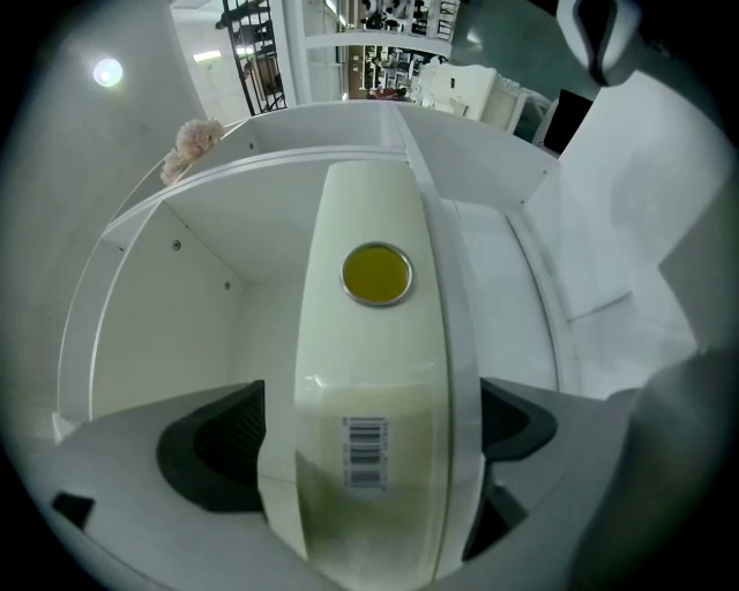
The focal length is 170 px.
**Question:** Is the separation between the surface at 247,396 and the camera under 4.7 centimeters?
**Answer:** no

**Question:** Nearer to camera: the surface at 349,281, or the surface at 278,179? Tell me briefly.
**Answer:** Should be the surface at 349,281.

**Question:** Is the separation between the surface at 225,237 and the camera under 40 centimeters?
**Answer:** yes

**Question:** From where this photo was taken, how far away is the surface at 492,215? Tell me briefly.
**Answer:** It's about 48.0 centimeters away.

**Question:** If you measured straight from the surface at 349,281 to the surface at 284,286 with a ruler, what would you get? Tell me briefly.
**Answer:** 32.0 centimeters

